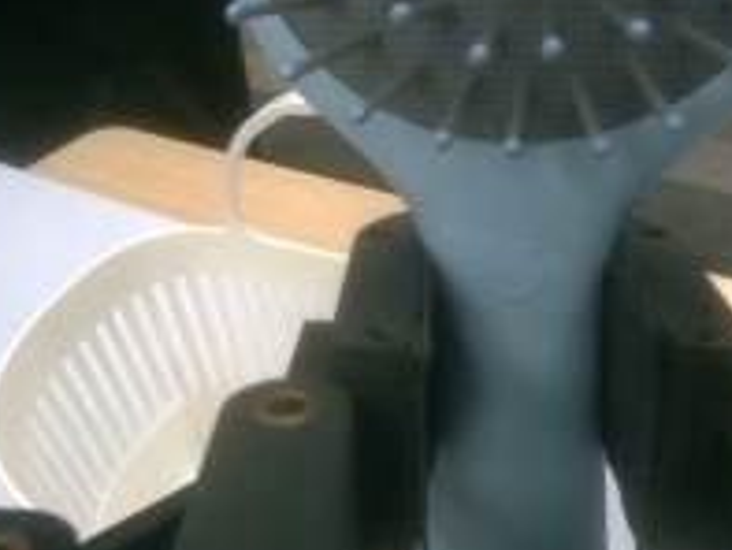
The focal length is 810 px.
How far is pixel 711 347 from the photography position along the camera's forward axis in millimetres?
71

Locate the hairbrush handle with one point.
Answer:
(518, 392)

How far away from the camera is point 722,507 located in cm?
7.6

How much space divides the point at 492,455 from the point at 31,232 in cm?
45.3

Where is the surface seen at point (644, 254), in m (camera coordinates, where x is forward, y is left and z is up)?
(0.088, -0.031, 0.002)

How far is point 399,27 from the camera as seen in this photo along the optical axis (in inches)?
3.20

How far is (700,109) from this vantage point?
0.078 meters

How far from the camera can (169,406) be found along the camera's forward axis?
306mm

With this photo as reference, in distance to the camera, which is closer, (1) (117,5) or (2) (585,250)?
(2) (585,250)

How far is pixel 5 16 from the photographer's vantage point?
105.7 centimetres

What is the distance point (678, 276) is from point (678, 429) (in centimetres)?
1.7

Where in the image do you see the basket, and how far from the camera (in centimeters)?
(139, 351), 29.1 centimeters

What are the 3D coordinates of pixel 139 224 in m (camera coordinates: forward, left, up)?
(0.485, 0.131, 0.030)

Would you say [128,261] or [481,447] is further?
[128,261]

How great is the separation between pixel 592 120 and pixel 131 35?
1276 millimetres

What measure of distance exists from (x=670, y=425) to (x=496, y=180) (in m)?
0.030

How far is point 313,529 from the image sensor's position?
0.190ft

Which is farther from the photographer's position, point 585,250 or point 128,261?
point 128,261

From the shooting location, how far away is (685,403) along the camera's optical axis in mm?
73
